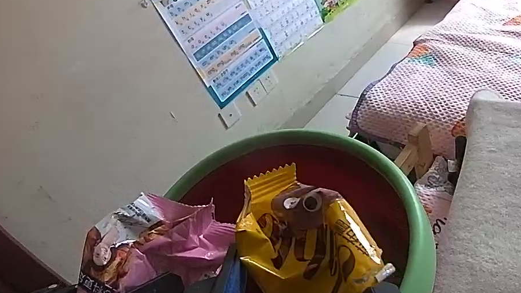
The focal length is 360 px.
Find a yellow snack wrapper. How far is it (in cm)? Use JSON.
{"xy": [309, 251], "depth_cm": 10.2}
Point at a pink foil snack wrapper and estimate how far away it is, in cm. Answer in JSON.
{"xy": [155, 235], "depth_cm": 18.1}
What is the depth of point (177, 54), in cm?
134.3
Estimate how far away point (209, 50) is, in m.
1.435
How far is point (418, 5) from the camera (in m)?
2.408
